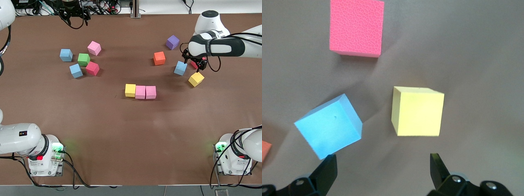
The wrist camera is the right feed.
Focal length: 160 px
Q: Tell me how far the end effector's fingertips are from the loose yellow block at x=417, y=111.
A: 7.7 cm
